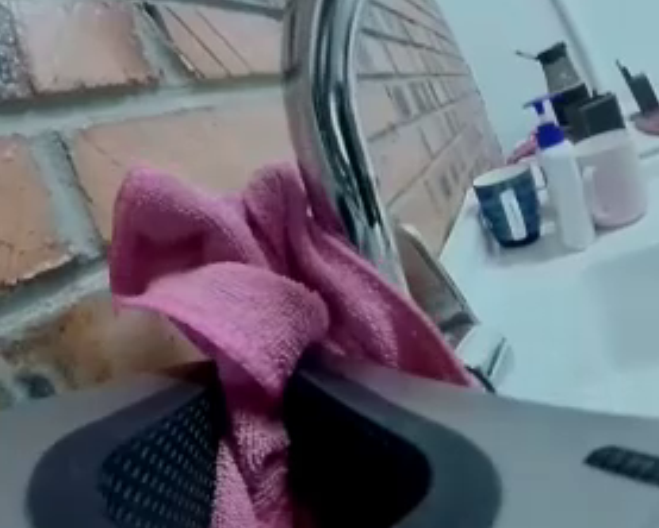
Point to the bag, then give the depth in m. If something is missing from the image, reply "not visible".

not visible

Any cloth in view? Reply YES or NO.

YES

